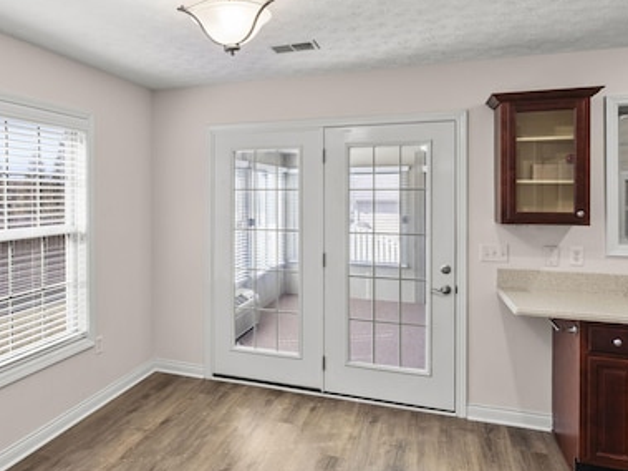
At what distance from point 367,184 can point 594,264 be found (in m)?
1.50

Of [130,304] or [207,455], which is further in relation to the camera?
[130,304]

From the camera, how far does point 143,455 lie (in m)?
2.93

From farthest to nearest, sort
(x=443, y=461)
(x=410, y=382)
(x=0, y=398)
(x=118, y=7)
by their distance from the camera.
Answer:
(x=410, y=382) → (x=443, y=461) → (x=0, y=398) → (x=118, y=7)

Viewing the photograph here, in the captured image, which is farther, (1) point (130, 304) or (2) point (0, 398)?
(1) point (130, 304)

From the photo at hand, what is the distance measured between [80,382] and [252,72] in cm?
256

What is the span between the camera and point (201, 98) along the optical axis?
13.1 ft

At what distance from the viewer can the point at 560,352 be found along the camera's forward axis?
3.35 metres

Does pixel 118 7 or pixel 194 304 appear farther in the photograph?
pixel 194 304

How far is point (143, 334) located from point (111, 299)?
0.59 meters

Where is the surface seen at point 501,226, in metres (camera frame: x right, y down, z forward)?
(1.23, -0.08, 3.57)

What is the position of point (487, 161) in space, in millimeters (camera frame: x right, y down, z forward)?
(1160, -519, 3559)

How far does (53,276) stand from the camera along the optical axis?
3.07m

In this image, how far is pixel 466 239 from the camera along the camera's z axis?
3622 mm

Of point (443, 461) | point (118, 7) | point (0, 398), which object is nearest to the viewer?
point (118, 7)

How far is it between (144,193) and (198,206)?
48 cm

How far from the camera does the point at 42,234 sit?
2916mm

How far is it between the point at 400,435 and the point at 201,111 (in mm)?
2814

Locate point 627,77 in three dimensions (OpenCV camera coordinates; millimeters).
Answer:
(1916, -1003, 3336)

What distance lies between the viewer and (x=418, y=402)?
3799 mm

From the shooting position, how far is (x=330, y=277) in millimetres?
3876

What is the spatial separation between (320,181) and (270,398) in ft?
5.59

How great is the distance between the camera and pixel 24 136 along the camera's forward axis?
2.70 metres
